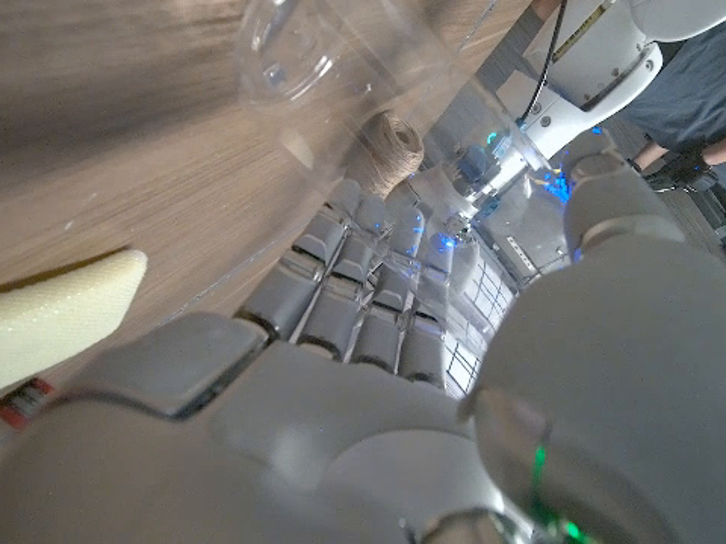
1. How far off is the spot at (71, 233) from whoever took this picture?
0.185 meters
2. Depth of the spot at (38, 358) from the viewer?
0.209 meters
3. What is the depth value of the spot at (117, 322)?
0.252 meters
